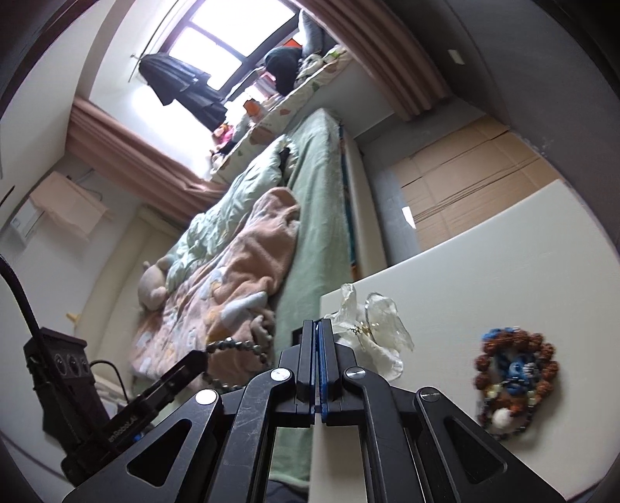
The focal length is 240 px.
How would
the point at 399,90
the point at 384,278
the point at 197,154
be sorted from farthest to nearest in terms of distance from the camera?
the point at 197,154 > the point at 399,90 > the point at 384,278

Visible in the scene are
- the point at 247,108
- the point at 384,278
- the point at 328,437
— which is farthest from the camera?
the point at 247,108

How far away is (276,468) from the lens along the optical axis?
274mm

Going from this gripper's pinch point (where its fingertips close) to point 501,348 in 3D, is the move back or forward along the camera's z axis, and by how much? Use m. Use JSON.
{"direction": "forward", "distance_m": 0.034}

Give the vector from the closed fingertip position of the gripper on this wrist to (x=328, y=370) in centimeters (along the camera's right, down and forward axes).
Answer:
(0.5, 0.2, -4.6)

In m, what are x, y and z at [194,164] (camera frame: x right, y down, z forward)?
(-1.082, -0.925, 1.831)

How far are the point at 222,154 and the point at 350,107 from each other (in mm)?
1291

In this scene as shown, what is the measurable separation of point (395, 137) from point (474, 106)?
0.581 m

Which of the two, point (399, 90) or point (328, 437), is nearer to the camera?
point (328, 437)

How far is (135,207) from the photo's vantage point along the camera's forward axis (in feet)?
6.326

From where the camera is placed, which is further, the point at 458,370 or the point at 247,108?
the point at 247,108

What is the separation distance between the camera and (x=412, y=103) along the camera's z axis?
1.117 m

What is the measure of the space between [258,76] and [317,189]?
1316 millimetres

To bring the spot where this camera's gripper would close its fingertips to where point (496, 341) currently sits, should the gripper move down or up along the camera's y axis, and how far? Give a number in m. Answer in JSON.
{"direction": "down", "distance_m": 0.034}

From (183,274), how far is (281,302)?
89.6 centimetres

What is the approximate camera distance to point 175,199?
186.8 cm

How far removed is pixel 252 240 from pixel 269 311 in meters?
0.193

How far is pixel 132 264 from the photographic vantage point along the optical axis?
5.734 ft

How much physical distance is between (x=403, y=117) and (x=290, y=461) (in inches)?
65.97

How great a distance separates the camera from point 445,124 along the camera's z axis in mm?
1037

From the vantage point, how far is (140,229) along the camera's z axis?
75.93 inches

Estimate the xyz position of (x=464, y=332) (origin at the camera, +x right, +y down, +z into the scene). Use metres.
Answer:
(0.162, 0.072, 0.213)

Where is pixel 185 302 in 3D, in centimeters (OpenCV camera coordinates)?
(-52.9, 15.0, 88.1)

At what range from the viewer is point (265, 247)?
54.9cm

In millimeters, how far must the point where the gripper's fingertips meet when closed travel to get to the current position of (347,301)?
39

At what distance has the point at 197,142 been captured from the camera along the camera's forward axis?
6.396 ft
